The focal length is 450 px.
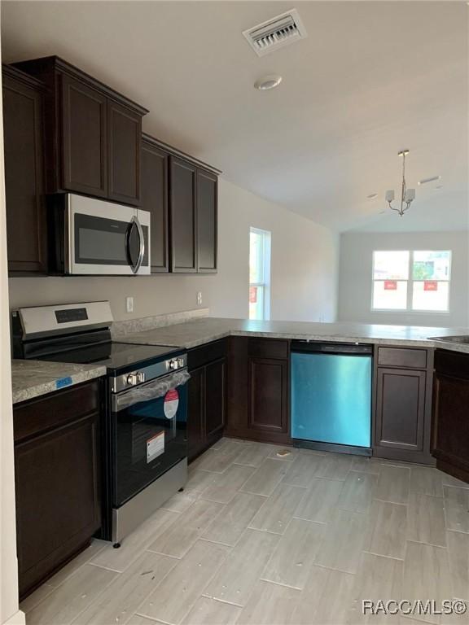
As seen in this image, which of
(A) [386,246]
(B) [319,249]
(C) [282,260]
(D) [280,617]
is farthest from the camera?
(A) [386,246]

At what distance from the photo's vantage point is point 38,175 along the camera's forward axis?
2115 millimetres

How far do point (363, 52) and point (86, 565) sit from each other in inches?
126

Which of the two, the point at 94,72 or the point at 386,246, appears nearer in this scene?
the point at 94,72

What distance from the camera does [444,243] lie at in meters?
10.8

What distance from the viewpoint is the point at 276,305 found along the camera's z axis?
6.64m

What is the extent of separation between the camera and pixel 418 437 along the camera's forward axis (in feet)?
10.4

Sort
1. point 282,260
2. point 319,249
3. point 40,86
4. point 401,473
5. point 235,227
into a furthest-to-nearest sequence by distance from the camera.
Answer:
point 319,249 → point 282,260 → point 235,227 → point 401,473 → point 40,86

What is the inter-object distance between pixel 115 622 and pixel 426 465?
7.67 feet

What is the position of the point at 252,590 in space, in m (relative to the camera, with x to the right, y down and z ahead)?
(0.08, 1.19, 1.92)

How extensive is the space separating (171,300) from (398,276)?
347 inches

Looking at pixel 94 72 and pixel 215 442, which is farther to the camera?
pixel 215 442

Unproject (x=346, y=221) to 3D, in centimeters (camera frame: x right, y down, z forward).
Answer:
(246, -199, 985)

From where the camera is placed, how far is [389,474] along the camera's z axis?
121 inches

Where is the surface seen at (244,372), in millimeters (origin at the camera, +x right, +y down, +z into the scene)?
(82, 480, 3596)

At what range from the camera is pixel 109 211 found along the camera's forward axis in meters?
2.46

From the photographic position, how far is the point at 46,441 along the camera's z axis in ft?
5.98

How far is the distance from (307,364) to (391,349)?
2.01 feet

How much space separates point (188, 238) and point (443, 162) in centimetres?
470

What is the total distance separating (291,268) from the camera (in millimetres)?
7418

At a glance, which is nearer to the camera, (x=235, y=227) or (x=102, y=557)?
(x=102, y=557)

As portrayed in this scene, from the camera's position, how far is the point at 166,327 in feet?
12.2

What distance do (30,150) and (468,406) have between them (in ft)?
9.42
